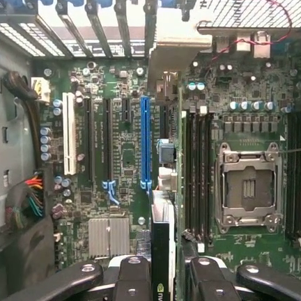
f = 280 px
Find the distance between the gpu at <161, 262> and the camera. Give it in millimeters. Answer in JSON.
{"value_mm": 119}
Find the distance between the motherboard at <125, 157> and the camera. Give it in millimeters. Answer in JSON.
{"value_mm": 304}
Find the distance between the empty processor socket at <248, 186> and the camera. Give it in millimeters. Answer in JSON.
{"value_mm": 307}
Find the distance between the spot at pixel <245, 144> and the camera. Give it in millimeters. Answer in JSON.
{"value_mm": 307}
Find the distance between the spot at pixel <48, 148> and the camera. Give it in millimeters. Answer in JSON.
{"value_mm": 298}
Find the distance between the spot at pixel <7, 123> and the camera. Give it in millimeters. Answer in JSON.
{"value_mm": 248}
